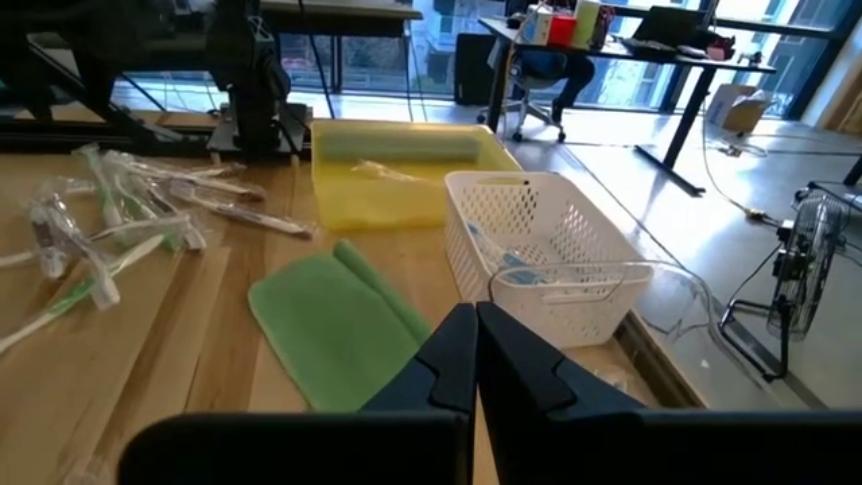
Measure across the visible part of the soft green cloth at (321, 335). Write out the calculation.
Actual span ≈ 11.1 cm
Edge pixels: (282, 363), (390, 288)
Span in pixels = √((390 − 282)² + (363 − 288)²) = 131 px
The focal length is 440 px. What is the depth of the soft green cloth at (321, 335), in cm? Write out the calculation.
Distance = focal length × actual span ÷ span in pixels = 440 × 11.1 ÷ 131 = 37.3 cm
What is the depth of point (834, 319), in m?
1.871
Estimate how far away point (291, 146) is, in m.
0.627
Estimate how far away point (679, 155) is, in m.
3.295
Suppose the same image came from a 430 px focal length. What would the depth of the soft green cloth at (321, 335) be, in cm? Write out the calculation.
Distance = focal length × actual span ÷ span in pixels = 430 × 11.1 ÷ 131 = 36.4 cm
